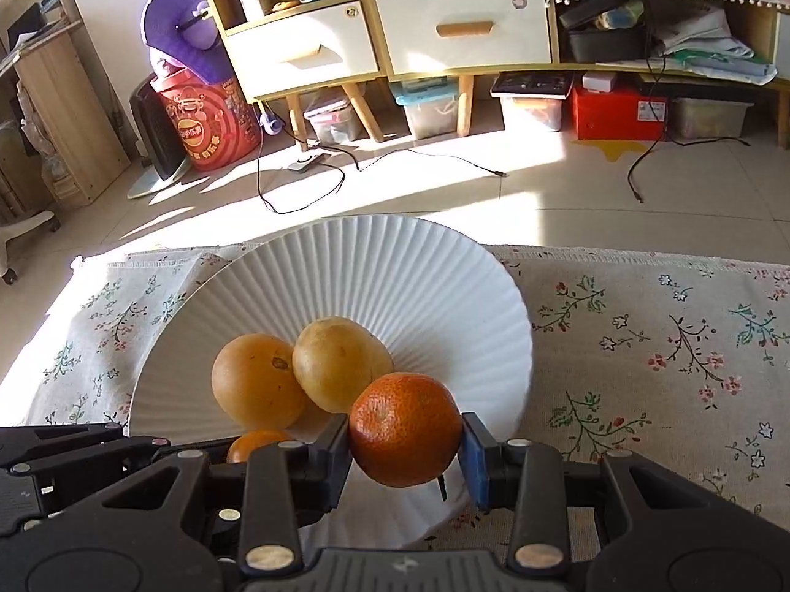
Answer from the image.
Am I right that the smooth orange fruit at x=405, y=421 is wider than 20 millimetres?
Yes.
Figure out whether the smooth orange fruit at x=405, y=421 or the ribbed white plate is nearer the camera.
smooth orange fruit
